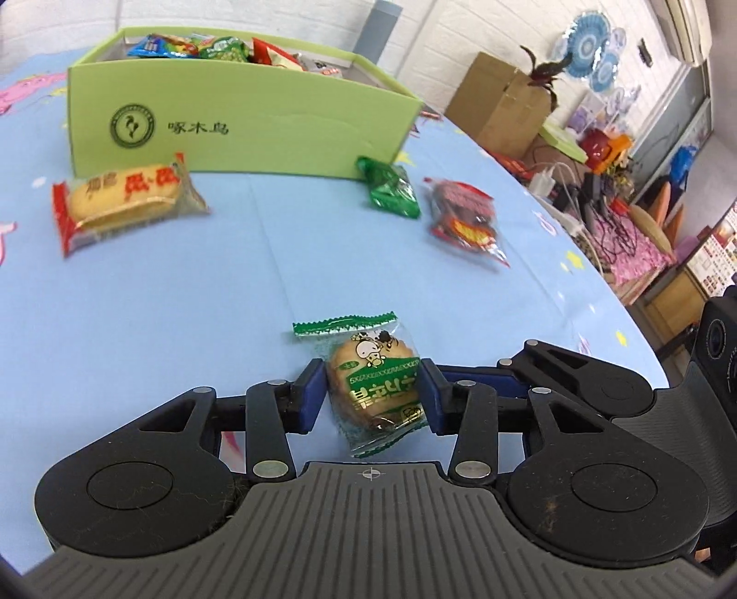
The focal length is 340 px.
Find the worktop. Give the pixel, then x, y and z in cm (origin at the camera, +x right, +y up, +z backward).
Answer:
[184,300], at (-10.3, -0.6, -16.4)

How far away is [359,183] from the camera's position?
1.024 ft

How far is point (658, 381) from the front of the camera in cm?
33.4

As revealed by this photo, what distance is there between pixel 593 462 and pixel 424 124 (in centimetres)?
58.4

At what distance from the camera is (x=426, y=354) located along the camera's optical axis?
20.9 cm

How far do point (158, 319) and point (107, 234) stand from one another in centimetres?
7.6

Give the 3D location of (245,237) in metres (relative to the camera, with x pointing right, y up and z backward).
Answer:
(-0.085, 0.034, -0.211)

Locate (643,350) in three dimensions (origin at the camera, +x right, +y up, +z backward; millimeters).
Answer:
(368, -84, -362)

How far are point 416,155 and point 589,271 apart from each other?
0.295 m

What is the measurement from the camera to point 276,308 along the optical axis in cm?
18.6

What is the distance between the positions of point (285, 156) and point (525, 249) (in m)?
0.277

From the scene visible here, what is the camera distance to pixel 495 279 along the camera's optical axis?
30.0cm

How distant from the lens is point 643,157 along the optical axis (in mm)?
1788

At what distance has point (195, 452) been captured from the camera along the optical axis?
2.40 inches

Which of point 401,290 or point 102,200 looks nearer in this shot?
point 102,200

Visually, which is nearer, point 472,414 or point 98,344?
point 472,414

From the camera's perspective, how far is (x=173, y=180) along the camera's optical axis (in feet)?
0.602

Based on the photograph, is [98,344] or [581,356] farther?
[581,356]
